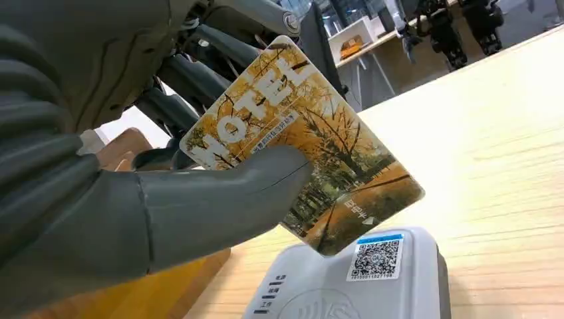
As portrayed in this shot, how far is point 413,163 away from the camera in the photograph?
0.26 meters

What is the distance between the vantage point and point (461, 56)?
2.15m

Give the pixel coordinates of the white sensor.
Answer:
(358, 286)

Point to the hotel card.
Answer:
(306,145)

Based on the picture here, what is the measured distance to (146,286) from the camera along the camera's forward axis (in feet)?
0.72
